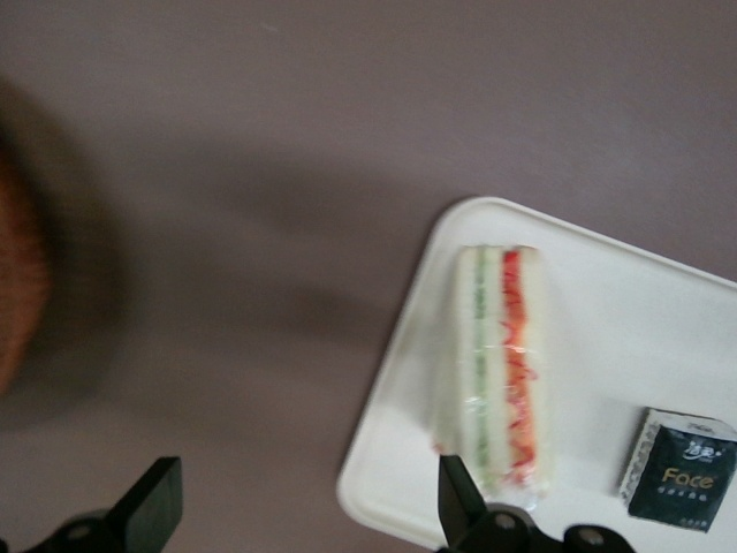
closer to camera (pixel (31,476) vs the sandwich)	The sandwich.
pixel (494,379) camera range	235 mm.
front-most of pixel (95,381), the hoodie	Not found.
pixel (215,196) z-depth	306 mm.
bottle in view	No.
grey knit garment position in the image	Can't see any grey knit garment.
